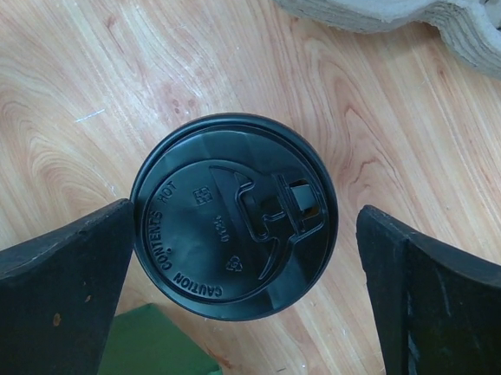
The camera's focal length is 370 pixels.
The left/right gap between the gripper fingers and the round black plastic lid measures 0.4 cm to the left.
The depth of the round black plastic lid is 14.2 cm.
